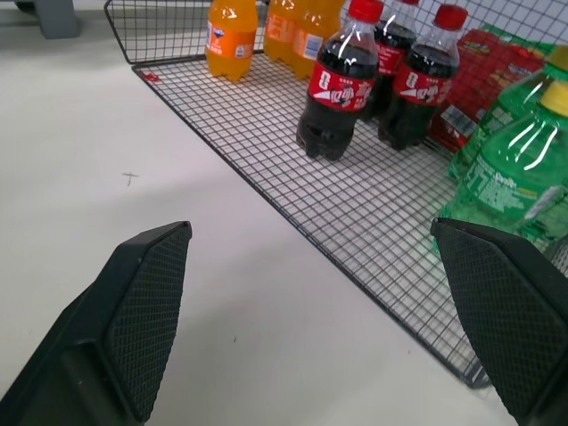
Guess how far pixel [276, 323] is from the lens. About 23.9 centimeters.
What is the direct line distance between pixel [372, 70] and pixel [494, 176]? Close to 15.0 centimeters.
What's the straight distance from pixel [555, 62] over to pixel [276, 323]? About 26.3 centimeters, straight-line.
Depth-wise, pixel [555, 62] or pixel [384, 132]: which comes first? Pixel [555, 62] is in front.
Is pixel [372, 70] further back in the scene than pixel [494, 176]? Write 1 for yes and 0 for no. 1
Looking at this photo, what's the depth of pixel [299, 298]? Its depth is about 25.8 centimeters.
